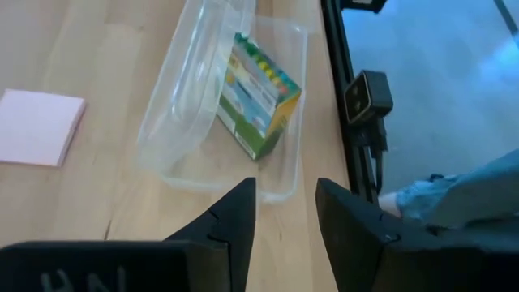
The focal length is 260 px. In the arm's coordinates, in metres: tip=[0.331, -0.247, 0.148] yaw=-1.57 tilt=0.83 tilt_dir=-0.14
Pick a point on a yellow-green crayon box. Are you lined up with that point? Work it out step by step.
Yellow-green crayon box: pixel (260, 92)
Spot straight below the gripper: (248, 242)
Gap right in the image ≈ -0.004 m
Gap up in the image ≈ 0.094 m
Image right, in the arm's axes = (cos(yaw), sin(yaw)) = (cos(-1.57), sin(-1.57)) = (0.001, -1.000)
Image up, in the arm's axes = (-sin(yaw), cos(yaw)) = (1.000, 0.001)
Move = gap right · image right + gap up · image up = -0.004 · (0.001, -1.000) + 0.094 · (1.000, 0.001) = (0.094, 0.004) m
New position = tip + move = (0.331, -0.247) + (0.094, 0.004) = (0.425, -0.243) m
Distance to move = √(0.094² + 0.004²) = 0.094 m
Lined up (within 0.02 m)? 0.094 ≥ 0.02, so no
